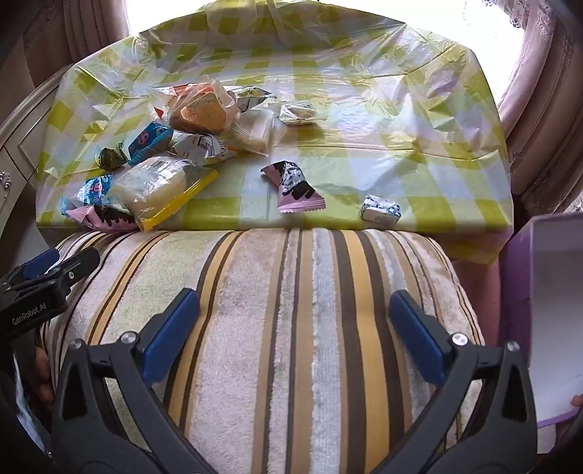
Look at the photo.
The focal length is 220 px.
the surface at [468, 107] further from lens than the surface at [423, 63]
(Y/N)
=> N
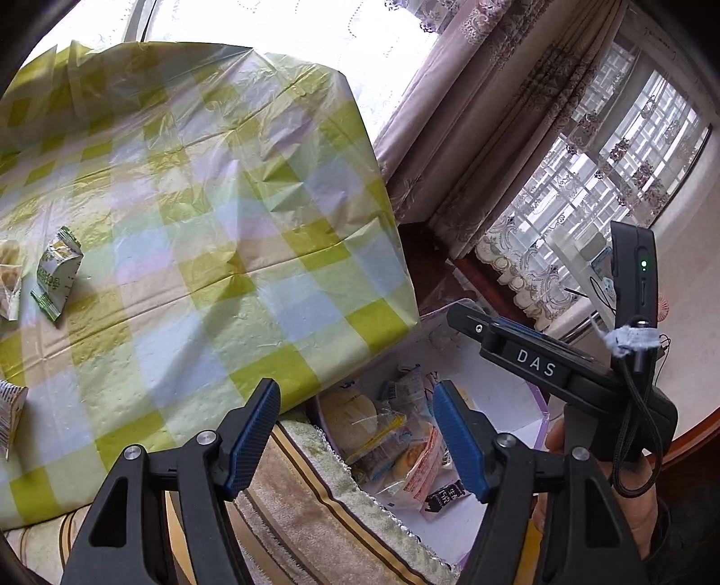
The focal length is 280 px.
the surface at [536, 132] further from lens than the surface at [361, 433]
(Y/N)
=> Y
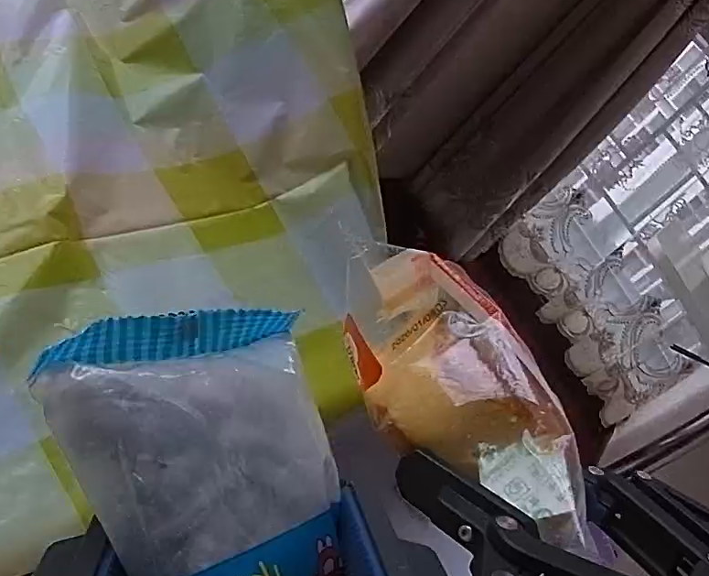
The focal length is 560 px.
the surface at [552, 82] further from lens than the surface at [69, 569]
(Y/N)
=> Y
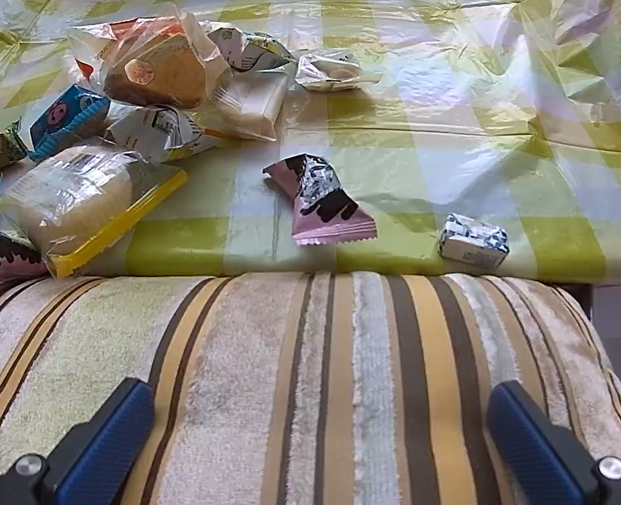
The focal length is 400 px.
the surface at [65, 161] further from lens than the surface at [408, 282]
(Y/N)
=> Y
